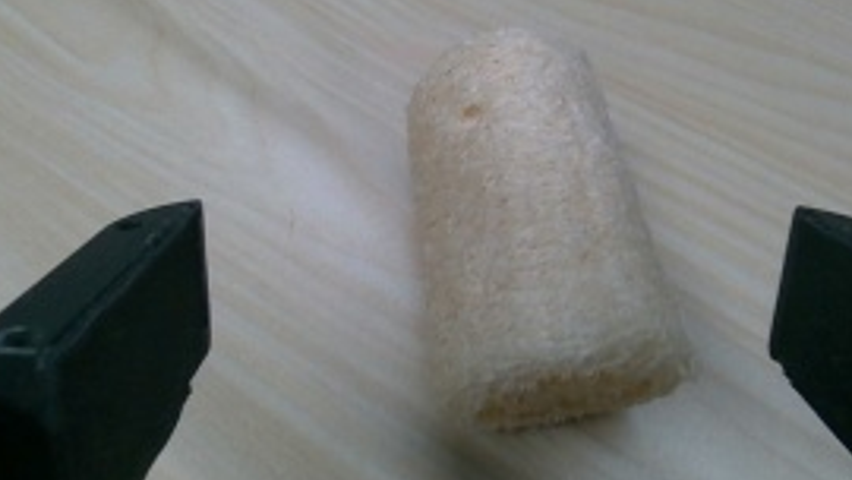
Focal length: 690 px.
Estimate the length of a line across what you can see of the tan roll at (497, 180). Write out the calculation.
Real span ≈ 8.3 cm
Endpoints: (454, 49), (577, 418)
Span in the image = √((577 − 454)² + (418 − 49)²) = 389 px
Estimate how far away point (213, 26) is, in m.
0.218
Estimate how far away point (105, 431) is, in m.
0.068
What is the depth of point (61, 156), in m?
0.190
